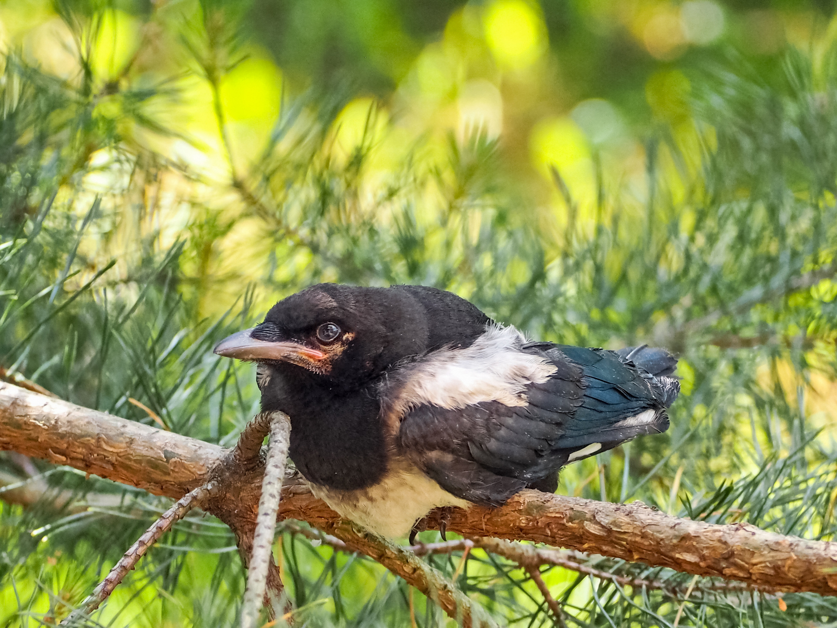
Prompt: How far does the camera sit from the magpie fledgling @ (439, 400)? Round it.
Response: 51 cm.

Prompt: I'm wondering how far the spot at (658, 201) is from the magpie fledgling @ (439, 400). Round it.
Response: 27 cm.

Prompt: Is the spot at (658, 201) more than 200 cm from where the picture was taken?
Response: No.

